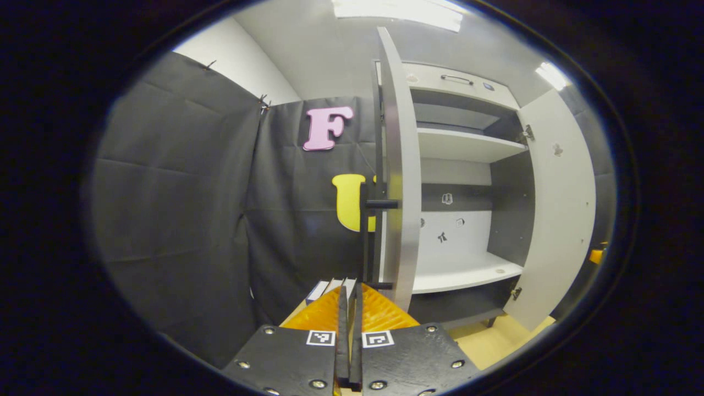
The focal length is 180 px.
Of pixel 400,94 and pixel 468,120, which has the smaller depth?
Pixel 400,94 is in front.
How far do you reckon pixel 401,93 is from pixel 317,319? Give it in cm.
About 20.8 cm, straight-line.
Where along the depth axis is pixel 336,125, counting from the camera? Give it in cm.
About 97.7 cm from the camera.
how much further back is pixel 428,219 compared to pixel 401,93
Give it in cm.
Approximately 50.3 cm.
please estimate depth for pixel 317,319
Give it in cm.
About 8.0 cm from the camera.
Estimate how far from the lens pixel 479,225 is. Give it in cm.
It's about 60.5 cm away.
